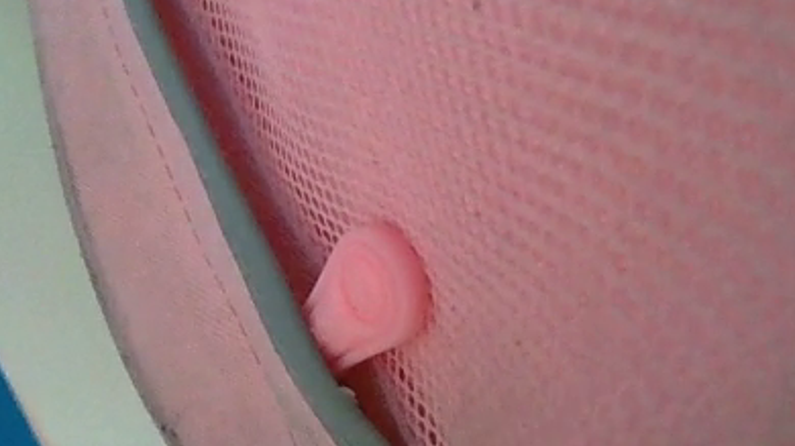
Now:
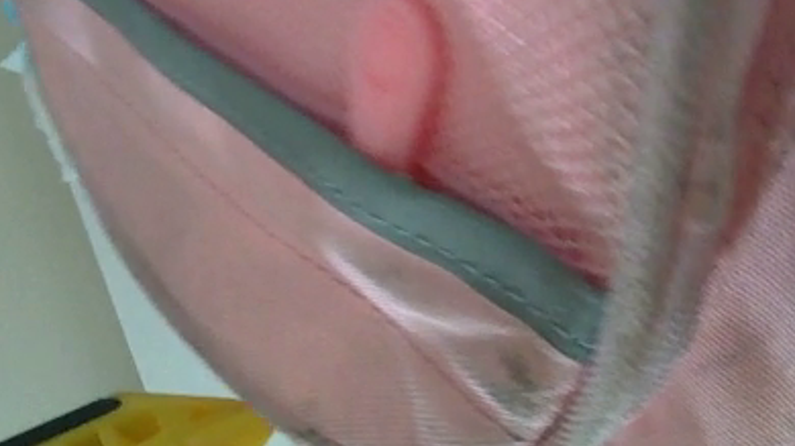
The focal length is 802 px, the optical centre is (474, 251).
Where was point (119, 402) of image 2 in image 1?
out of view
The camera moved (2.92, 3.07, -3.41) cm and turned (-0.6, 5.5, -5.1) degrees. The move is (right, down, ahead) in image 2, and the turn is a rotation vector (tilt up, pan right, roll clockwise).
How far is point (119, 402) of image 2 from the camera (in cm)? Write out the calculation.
Match in image 1: out of view, so can't triangulate
Depth by eye ≈ 20.9 cm
